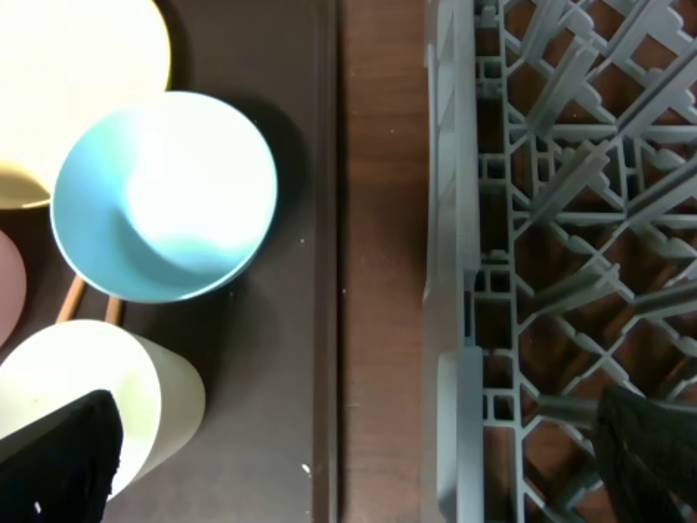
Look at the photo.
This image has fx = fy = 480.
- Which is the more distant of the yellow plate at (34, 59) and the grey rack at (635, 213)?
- The yellow plate.
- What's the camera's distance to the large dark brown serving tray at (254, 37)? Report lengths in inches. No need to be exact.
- 13 inches.
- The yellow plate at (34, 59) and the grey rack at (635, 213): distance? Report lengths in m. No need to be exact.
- 0.40 metres.
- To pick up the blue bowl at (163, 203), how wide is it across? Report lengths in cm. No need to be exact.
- 12 centimetres.
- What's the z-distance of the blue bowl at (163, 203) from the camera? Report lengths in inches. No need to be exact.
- 11 inches.
